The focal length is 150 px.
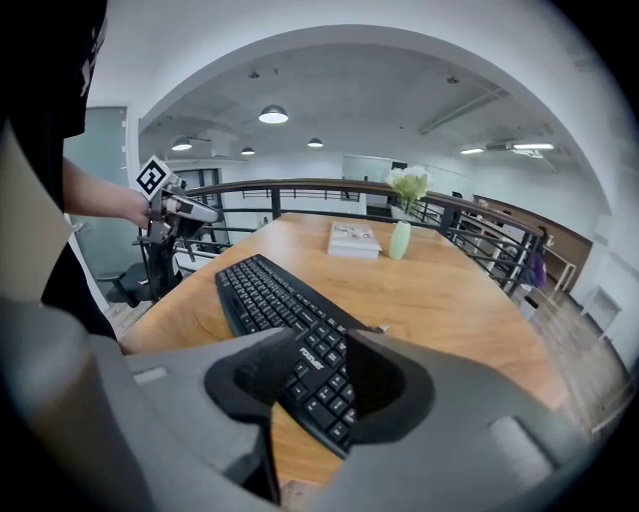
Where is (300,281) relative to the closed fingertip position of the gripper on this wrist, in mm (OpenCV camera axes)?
(-38, 3, 212)

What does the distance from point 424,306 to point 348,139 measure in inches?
275.80

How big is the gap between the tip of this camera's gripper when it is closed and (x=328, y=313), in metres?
0.143

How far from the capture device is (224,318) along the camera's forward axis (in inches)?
9.99

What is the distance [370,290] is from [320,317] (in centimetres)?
16.7

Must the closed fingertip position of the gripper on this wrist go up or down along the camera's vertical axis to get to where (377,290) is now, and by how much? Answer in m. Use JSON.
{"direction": "down", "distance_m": 0.032}

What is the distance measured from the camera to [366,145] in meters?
5.303

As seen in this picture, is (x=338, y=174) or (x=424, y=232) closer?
(x=424, y=232)

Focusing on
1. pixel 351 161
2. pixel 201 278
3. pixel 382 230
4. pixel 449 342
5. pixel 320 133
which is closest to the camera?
pixel 449 342

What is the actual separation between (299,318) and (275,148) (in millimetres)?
7666

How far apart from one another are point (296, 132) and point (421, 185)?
706.2cm

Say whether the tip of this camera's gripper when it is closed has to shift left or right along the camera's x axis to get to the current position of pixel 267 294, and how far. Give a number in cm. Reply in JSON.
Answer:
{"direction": "left", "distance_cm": 10.1}

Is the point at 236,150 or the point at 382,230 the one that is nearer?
the point at 382,230

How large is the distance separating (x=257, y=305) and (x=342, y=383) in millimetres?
197

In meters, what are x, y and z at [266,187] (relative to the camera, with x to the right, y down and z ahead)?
(-0.423, -0.525, 1.069)

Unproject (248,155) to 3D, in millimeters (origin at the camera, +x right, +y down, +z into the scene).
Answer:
(-3486, -4788, 6039)

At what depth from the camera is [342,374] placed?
6.13 inches

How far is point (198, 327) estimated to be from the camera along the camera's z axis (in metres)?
0.224

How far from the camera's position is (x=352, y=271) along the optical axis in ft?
1.365

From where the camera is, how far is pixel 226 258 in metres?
0.451

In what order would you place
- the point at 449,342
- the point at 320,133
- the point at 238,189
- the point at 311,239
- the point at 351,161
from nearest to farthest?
1. the point at 449,342
2. the point at 311,239
3. the point at 238,189
4. the point at 320,133
5. the point at 351,161

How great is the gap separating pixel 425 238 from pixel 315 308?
76.9 centimetres

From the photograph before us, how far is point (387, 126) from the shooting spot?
456.5 cm

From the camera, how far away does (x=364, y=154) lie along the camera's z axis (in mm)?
5556

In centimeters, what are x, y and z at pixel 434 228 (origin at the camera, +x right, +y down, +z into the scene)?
(84.1, -20.0, 95.2)

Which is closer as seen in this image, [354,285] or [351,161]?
[354,285]

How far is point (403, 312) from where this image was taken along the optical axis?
0.934 feet
